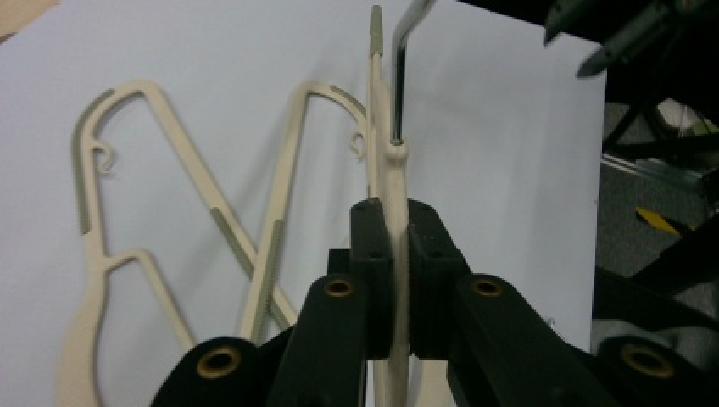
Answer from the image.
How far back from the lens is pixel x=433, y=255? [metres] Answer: About 0.08 m
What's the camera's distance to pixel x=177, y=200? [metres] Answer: About 0.25 m
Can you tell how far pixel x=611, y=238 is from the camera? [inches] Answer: About 39 in
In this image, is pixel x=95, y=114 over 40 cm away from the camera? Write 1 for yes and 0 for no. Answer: 0
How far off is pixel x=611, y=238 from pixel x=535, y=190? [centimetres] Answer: About 88 cm
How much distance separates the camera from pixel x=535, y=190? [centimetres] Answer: About 30 cm
